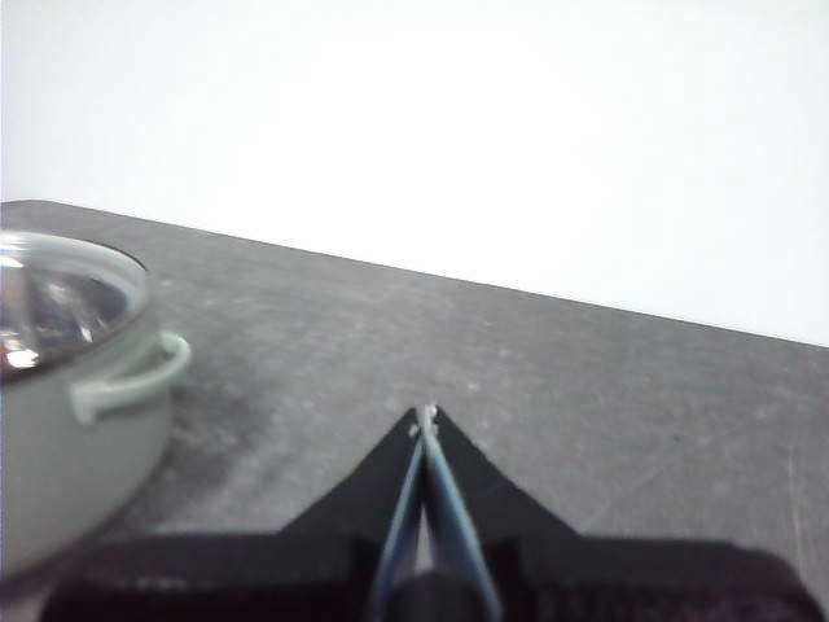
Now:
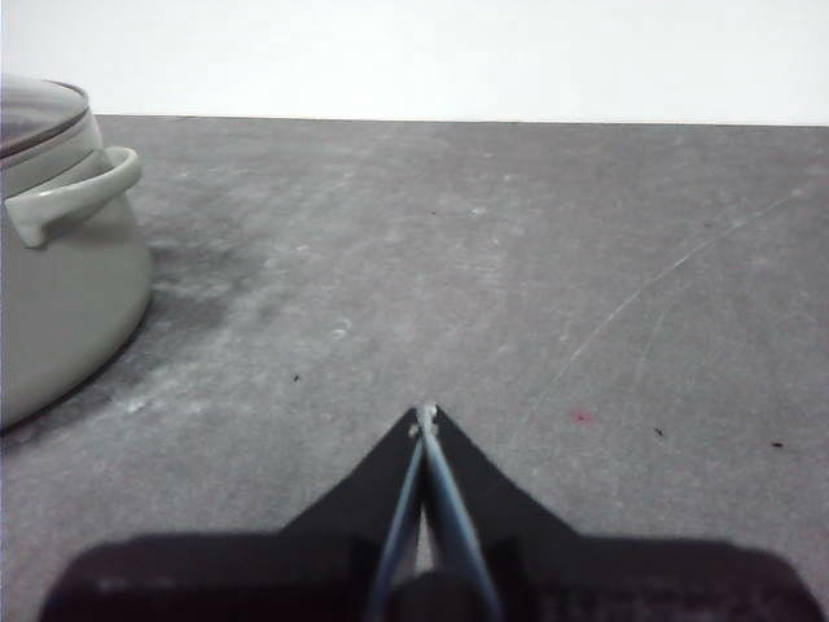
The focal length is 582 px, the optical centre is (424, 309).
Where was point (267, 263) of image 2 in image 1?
[274, 418]
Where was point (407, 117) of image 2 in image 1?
[419, 268]
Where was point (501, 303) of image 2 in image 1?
hidden
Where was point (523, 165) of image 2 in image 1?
[519, 340]
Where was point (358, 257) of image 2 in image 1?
[358, 423]
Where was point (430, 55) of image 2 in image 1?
[448, 221]
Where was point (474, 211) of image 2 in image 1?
[469, 387]
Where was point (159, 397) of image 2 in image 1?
hidden
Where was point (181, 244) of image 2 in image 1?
[198, 383]
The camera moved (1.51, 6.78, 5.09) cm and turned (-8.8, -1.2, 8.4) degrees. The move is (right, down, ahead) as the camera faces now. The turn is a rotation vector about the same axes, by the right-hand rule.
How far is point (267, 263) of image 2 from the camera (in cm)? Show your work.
Same point in image 1: (274, 418)
Lens distortion: small
Corrected for the turn = (274, 418) rotated by (8.8, 1.2, -8.4) degrees = (300, 347)
Disparity in y = 347 - 263 = 84 px
Pixels from centre = 347 - 309 = 38 px
Depth = (focal length * move down - pixels from centre * move ahead) / disparity = (582 * 6.78 - 38 * 5.09) / 84 = (3945.96 - 193.42) / 84 = 3752.54 / 84 = 44.7 cm
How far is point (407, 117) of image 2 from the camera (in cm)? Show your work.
Same point in image 1: (419, 268)
Lens distortion: small
Corrected for the turn = (419, 268) rotated by (8.8, 1.2, -8.4) degrees = (418, 177)
Disparity in y = 177 - 117 = 60 px
Pixels from centre = 177 - 309 = -132 px
Depth = (focal length * move down - pixels from centre * move ahead) / disparity = (582 * 6.78 - (-132) * 5.09) / 60 = (3945.96 - (-671.88)) / 60 = 4617.84 / 60 = 77.0 cm
